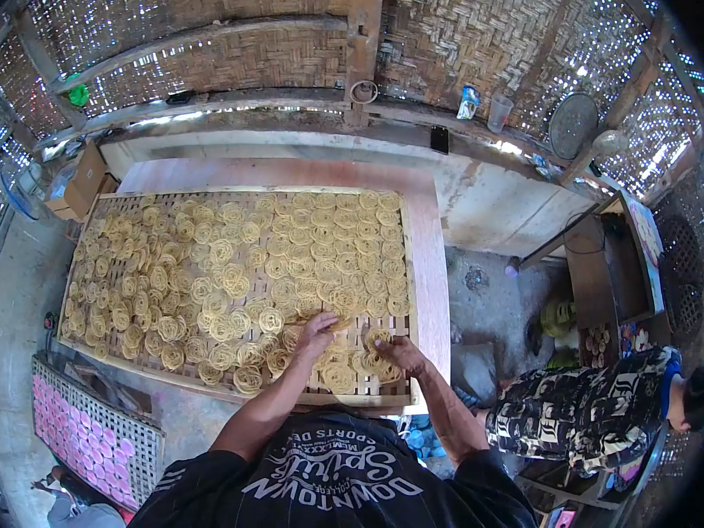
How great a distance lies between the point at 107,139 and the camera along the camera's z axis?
715 mm

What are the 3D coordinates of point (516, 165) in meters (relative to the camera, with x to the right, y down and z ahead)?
(0.673, -0.388, 0.889)

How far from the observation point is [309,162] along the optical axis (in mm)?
826

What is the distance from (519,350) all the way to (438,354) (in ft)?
3.46

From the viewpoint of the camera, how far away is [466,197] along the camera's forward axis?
109.4cm

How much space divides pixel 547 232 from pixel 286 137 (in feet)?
4.63

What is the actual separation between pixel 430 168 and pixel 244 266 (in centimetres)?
74.3

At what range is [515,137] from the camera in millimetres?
786

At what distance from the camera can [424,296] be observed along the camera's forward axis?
0.70m

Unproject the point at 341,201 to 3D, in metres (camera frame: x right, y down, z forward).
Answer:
(-0.030, -0.181, 0.773)

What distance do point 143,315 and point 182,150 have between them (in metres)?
0.66

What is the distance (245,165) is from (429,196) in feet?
1.99

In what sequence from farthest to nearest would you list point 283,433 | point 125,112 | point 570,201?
point 570,201 > point 125,112 > point 283,433

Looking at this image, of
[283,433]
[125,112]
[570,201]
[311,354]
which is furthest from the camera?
[570,201]

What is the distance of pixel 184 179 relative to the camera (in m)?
0.74

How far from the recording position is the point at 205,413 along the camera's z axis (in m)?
1.06

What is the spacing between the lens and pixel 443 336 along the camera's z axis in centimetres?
66.9

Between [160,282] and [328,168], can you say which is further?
[328,168]

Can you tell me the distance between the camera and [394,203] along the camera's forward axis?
0.79 metres

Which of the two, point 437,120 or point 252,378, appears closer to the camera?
point 252,378

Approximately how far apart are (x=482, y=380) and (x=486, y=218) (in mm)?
820

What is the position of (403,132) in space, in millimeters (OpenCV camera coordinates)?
(193, -465, 874)

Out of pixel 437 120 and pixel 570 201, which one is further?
pixel 570 201
